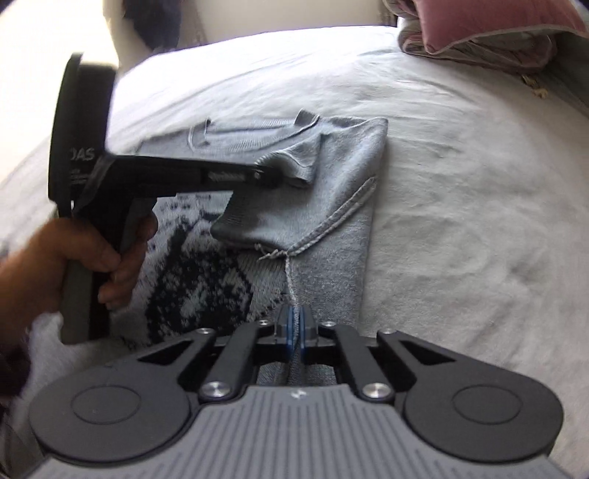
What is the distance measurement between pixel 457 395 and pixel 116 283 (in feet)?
0.608

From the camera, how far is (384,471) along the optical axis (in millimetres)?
33

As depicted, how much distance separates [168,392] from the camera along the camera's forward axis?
0.177 ft

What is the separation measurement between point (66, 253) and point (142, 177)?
69 mm

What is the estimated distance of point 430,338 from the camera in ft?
0.488

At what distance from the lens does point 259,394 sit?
0.058 metres

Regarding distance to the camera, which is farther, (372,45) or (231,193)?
(372,45)

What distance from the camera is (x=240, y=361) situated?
7.0 cm

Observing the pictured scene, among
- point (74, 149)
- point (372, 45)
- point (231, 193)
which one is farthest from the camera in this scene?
point (372, 45)

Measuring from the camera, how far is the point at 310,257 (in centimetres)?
19.1

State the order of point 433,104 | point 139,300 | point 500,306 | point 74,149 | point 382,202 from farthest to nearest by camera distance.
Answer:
point 433,104
point 382,202
point 139,300
point 500,306
point 74,149

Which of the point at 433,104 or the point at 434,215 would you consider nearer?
the point at 434,215

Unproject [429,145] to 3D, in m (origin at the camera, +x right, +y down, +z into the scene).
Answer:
(0.149, -0.112, 0.269)

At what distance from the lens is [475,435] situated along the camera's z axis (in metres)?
0.037

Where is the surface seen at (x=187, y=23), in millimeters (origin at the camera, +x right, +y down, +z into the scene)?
(-1000, -2018, 1726)

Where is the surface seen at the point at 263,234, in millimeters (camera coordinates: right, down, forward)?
(-25, -8, 204)

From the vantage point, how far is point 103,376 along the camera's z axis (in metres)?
0.052

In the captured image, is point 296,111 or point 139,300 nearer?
point 139,300

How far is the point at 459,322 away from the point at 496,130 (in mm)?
291

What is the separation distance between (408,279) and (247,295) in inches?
4.36

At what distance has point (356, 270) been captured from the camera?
18.2 centimetres

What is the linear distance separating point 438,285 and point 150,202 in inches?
8.06

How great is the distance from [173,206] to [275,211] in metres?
0.118
